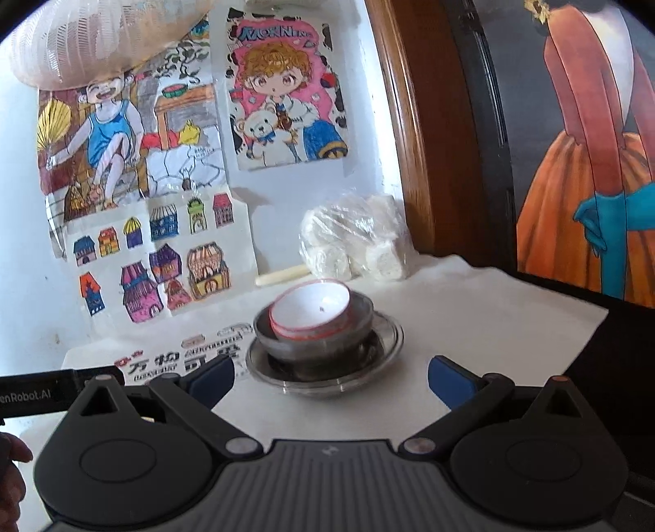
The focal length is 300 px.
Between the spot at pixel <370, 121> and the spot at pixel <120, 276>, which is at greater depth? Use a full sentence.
Between the spot at pixel <370, 121> and the spot at pixel <120, 276>, the one lying at greater depth is the spot at pixel <370, 121>.
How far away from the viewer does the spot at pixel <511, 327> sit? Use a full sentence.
The depth of the spot at pixel <511, 327> is 31.8 cm.
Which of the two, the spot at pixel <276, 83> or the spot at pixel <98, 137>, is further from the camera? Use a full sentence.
Of the spot at pixel <276, 83> and the spot at pixel <98, 137>, the more remote from the camera is the spot at pixel <276, 83>.
